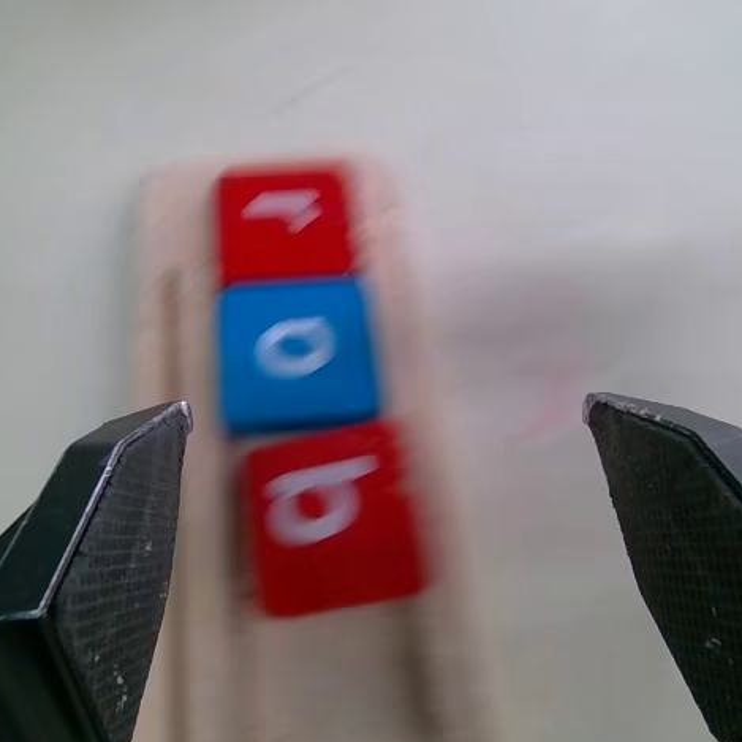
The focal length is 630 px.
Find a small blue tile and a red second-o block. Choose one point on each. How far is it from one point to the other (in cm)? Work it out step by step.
Small blue tile: at (298, 371), depth ≈ 12.0 cm
Red second-o block: at (329, 505), depth ≈ 10.7 cm
Offset across the image ≈ 2.4 cm
Depth offset = 12.0 - 10.7 = 1.3 cm
Distance = sqrt(offset across the image^2 + depth offset^2) = sqrt(2.4^2 + 1.3^2) = 2.7 cm
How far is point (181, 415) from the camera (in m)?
0.10
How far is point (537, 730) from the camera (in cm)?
9.4
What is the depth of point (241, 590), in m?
0.11
